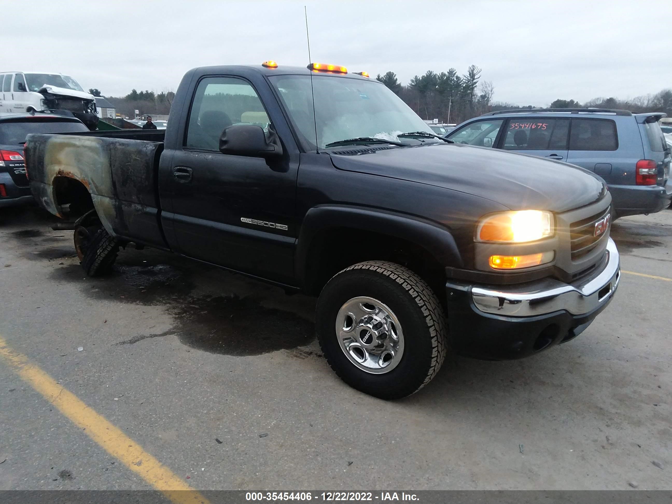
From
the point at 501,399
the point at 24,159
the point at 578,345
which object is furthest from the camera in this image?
the point at 24,159

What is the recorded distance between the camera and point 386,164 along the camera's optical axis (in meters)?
2.84

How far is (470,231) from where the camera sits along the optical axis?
8.02 ft

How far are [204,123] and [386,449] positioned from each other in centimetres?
266

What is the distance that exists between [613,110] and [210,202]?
573 centimetres

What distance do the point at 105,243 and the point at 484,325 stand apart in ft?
13.1

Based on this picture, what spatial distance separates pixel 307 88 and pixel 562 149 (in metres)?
4.65

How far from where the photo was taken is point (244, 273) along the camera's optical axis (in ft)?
12.0

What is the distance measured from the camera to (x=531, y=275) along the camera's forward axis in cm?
248

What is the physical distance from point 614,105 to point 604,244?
4060cm

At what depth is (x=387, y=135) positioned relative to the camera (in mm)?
3580

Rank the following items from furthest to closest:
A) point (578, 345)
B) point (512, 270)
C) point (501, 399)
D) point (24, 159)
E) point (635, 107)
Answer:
point (635, 107) → point (24, 159) → point (578, 345) → point (501, 399) → point (512, 270)

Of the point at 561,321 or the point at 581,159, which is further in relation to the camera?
the point at 581,159

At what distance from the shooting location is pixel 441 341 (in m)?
2.70

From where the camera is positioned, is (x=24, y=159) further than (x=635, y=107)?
No

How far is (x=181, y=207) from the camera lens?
12.6 ft

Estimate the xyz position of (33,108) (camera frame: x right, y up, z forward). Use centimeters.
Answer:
(-892, 423, 1440)

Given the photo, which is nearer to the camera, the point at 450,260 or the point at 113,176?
the point at 450,260

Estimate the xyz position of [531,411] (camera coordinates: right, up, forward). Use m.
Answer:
(1.15, -0.94, 2.88)

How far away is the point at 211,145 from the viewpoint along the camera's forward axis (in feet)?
12.0

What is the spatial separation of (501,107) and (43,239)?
35450mm

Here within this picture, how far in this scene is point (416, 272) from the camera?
10.2 feet

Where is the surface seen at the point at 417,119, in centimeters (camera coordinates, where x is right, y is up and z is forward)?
(69, 112, 414)
